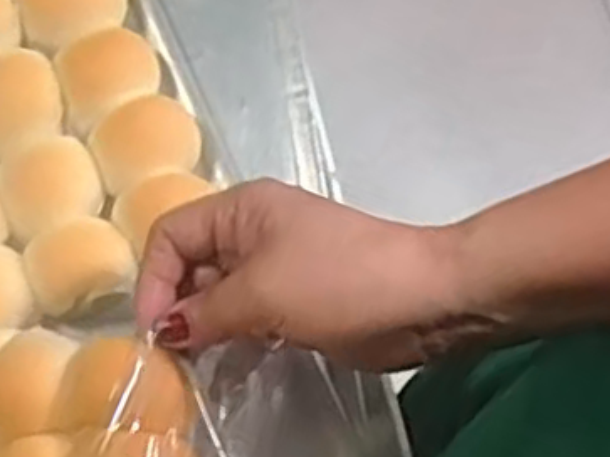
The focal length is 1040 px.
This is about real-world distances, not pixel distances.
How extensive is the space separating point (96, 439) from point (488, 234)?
6.50 inches

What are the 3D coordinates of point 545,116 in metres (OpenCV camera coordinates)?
(0.279, -0.130, 1.303)

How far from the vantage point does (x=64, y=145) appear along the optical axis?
0.483m

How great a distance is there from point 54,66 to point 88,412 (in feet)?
0.579

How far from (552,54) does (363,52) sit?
0.763 ft

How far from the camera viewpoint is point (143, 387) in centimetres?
39.7

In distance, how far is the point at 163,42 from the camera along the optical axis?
51.9 cm

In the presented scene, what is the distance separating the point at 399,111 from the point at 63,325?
0.847 metres

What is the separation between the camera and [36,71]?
0.486m

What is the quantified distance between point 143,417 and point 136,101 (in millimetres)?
163

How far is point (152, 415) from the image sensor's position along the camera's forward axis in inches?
15.49

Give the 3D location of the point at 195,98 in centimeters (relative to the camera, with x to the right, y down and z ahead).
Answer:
(-5.4, -6.3, 51.1)

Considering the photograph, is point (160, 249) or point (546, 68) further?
point (546, 68)

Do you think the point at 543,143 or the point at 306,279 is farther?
the point at 543,143

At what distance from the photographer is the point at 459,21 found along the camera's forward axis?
131.2 centimetres

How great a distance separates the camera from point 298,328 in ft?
1.220

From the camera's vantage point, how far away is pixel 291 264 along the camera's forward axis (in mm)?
376

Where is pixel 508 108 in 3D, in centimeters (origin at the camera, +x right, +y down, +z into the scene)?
(23.5, -14.0, 129.5)

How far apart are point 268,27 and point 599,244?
0.751 feet

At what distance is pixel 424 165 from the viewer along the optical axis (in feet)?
4.182

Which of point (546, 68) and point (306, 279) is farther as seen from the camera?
point (546, 68)
